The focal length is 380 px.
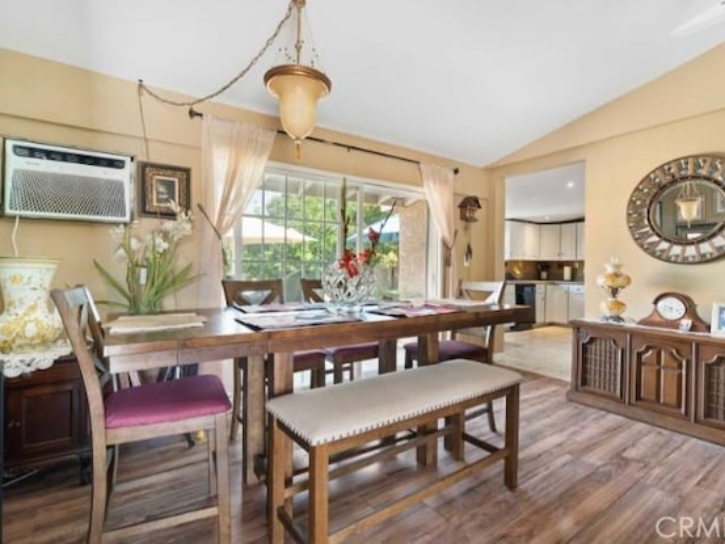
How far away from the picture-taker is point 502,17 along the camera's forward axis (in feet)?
8.15

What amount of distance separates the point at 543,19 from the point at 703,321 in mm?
2460

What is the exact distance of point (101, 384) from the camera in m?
1.60

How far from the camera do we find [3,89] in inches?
92.7

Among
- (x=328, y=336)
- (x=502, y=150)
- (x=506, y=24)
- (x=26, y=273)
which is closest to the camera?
(x=328, y=336)

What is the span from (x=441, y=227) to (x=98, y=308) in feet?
10.6

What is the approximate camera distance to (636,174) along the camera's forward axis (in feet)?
11.1

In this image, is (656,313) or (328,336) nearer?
(328,336)

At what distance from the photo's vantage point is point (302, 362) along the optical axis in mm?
2475

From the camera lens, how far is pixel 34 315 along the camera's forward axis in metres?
2.12

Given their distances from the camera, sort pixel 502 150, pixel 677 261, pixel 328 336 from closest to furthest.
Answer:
pixel 328 336, pixel 677 261, pixel 502 150

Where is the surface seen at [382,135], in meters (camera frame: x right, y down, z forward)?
(0.20, -1.36, 3.84)

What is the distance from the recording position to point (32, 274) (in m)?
2.11

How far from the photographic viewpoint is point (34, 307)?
2126 mm

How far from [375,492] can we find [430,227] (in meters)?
3.15

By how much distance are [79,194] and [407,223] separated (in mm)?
3028

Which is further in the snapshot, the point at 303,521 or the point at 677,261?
the point at 677,261

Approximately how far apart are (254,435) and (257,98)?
2482 millimetres

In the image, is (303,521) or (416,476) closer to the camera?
(303,521)

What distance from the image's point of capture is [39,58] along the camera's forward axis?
8.00 ft

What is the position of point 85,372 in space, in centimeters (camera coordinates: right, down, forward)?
(-97, 36, 140)

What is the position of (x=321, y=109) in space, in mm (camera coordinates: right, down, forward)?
(-343, -1397, 3317)

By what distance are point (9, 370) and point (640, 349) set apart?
3960mm
